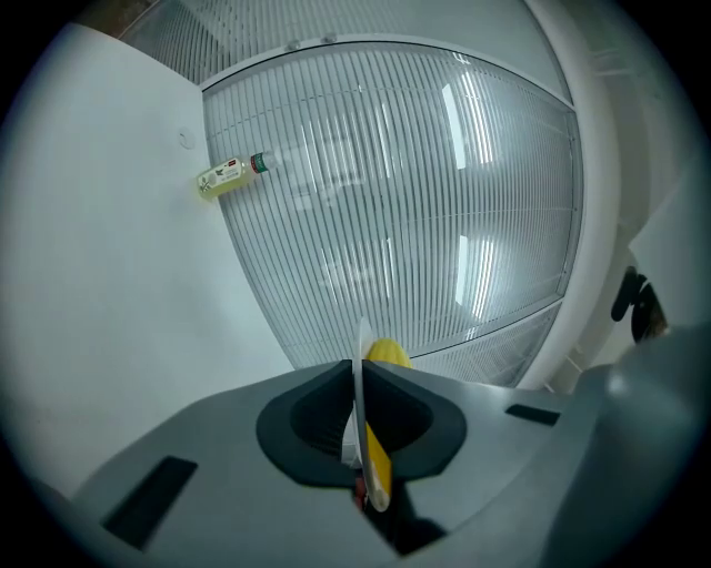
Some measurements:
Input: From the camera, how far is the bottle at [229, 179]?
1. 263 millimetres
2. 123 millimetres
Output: 1.
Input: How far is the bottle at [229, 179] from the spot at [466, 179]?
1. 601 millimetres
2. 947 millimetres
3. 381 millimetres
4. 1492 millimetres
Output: 1.
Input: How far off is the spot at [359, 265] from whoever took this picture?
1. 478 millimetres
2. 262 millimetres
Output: 1.
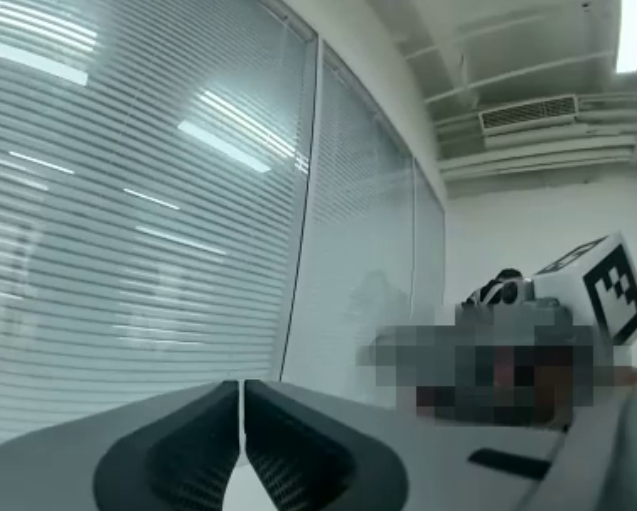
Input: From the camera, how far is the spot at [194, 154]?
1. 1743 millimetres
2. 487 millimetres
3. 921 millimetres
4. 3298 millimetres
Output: 2.
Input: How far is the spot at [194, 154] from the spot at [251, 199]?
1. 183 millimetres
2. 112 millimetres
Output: 1.
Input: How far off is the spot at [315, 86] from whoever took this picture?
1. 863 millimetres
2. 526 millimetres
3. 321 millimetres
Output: 1.
